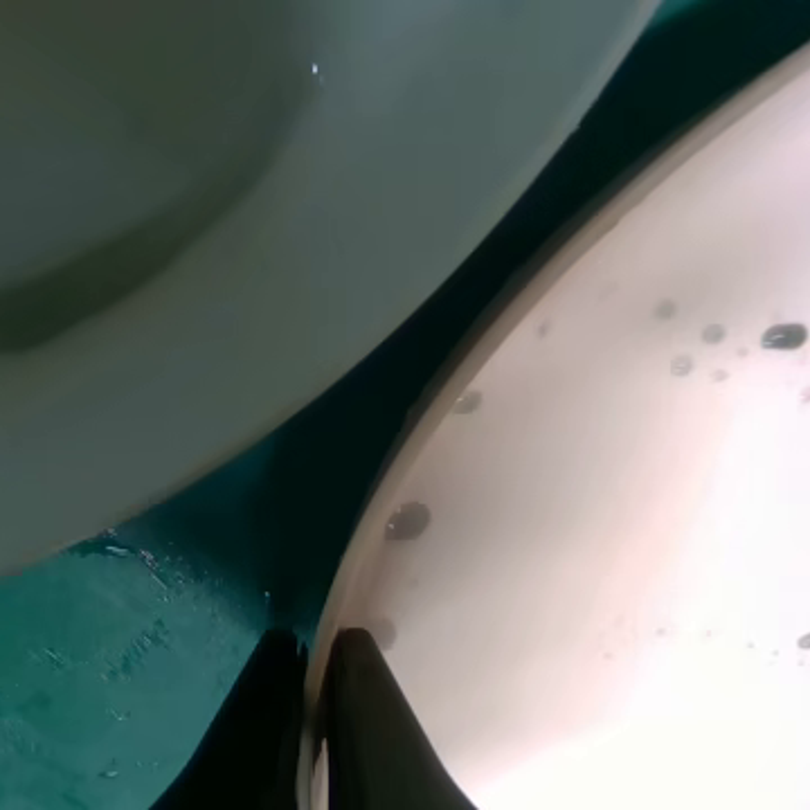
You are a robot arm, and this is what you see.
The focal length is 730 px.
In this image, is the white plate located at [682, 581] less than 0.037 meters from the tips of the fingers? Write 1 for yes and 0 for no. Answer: 0
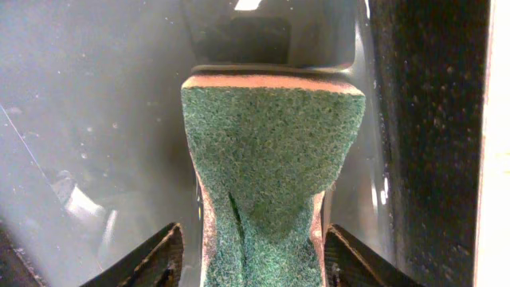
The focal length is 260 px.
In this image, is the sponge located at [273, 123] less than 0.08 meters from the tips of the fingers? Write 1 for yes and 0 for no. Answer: 1
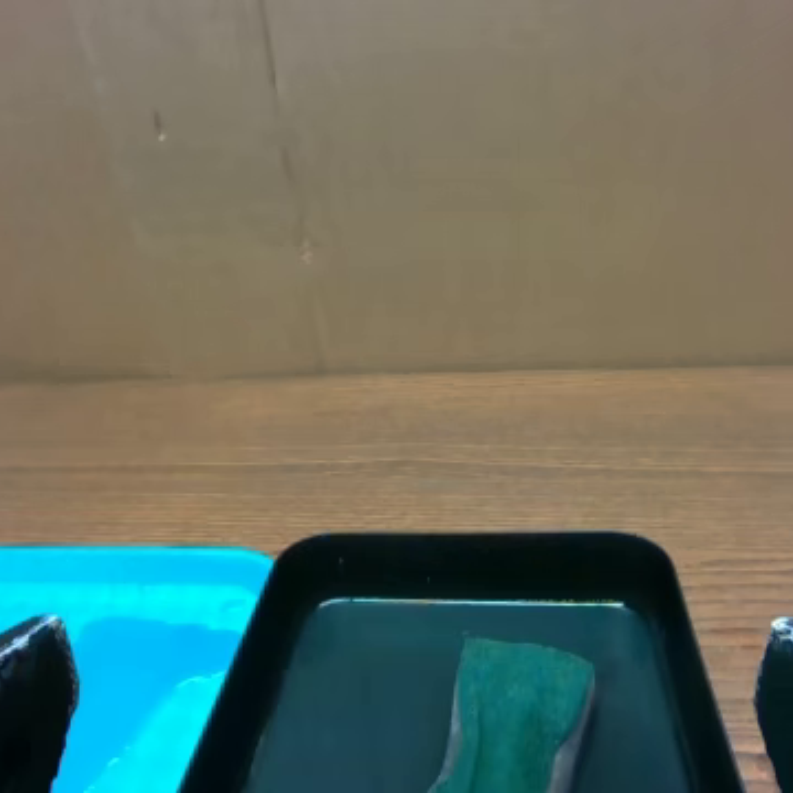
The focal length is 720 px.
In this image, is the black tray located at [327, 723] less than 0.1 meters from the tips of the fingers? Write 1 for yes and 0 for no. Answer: 0
